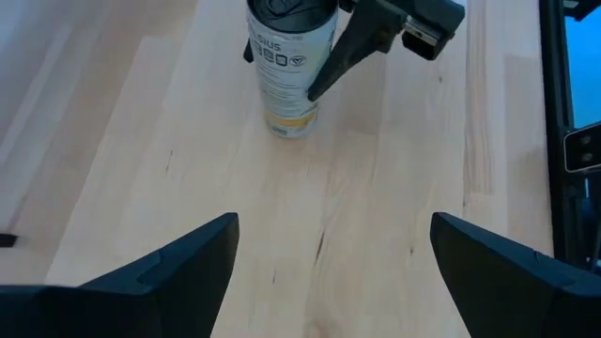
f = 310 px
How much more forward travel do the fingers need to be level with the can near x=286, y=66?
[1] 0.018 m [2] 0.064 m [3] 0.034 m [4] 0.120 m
4

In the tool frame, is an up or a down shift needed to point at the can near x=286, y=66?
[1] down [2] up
2

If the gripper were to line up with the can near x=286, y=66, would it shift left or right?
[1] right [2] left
2

